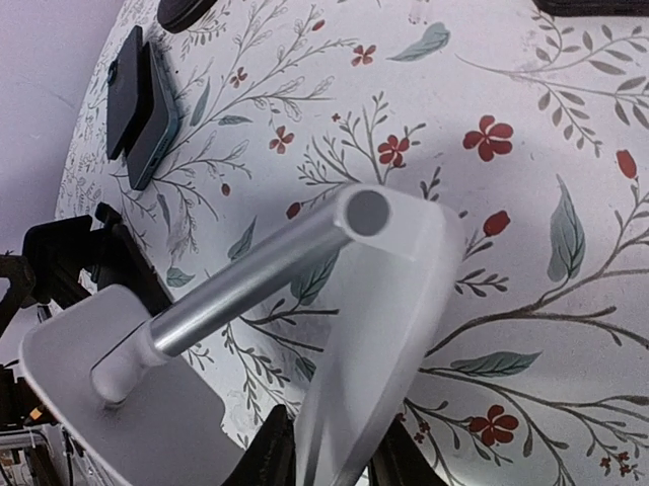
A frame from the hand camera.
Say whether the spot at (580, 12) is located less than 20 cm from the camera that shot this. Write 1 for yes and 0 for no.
1
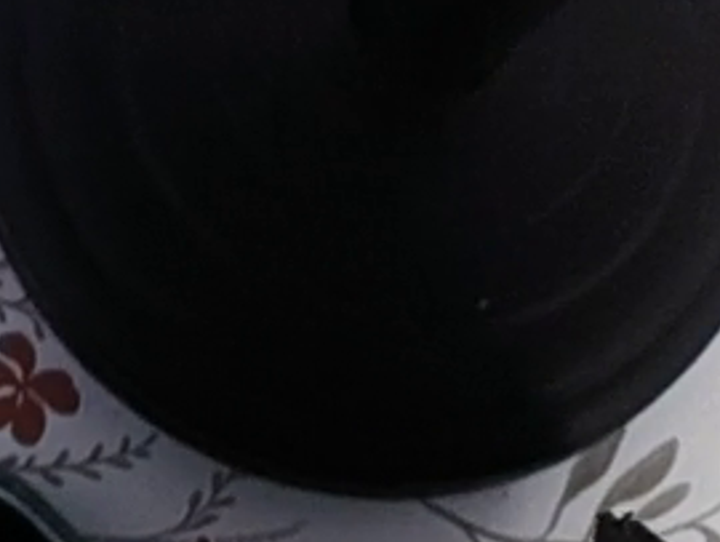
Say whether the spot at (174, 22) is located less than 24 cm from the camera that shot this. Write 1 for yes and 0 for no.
1
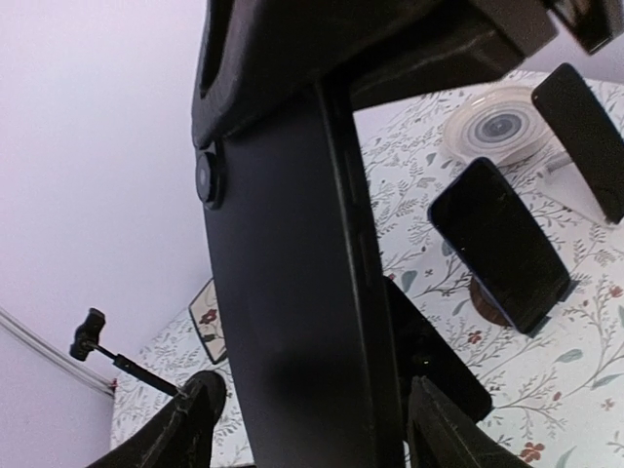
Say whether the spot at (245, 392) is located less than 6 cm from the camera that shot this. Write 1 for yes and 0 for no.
0
